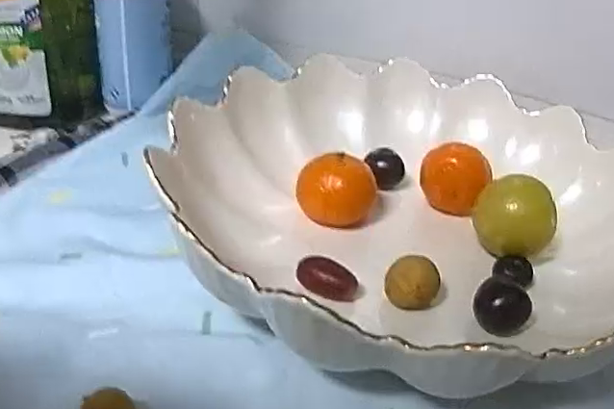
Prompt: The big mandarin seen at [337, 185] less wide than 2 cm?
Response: Nope

